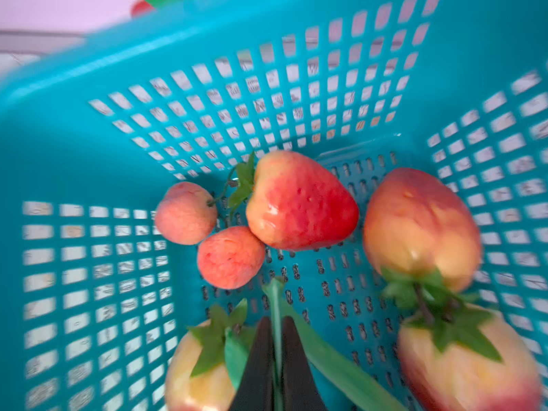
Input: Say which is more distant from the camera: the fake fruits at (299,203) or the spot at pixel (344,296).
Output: the spot at pixel (344,296)
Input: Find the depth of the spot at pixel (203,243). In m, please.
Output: about 0.148 m
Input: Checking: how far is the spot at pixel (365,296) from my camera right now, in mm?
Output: about 162 mm
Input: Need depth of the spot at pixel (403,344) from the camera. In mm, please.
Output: about 126 mm
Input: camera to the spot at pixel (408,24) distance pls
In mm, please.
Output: about 102 mm
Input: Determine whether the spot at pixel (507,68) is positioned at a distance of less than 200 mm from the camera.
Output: yes
